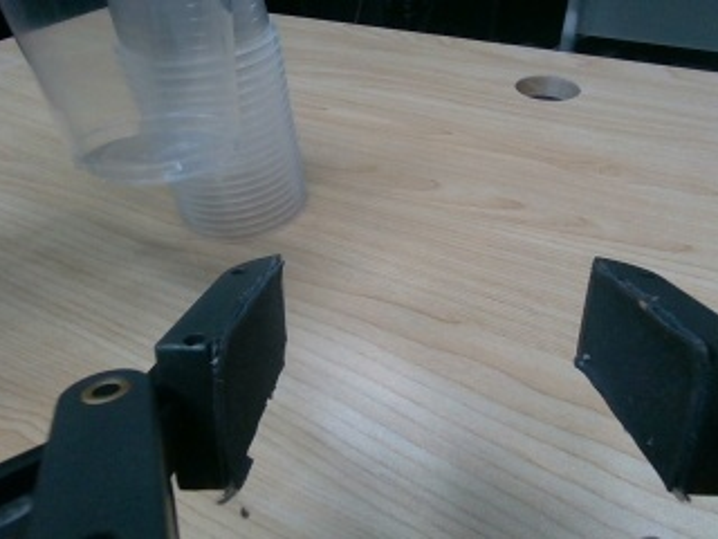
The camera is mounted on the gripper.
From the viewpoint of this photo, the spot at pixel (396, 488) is 15.7 cm away.
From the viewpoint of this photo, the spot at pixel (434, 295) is 21.9 cm away.
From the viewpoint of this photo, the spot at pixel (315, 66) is 43.4 cm away.
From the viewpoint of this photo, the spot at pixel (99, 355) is 20.6 cm away.
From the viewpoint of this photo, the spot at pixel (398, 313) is 21.3 cm away.
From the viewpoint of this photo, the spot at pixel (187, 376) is 7.1 cm away.
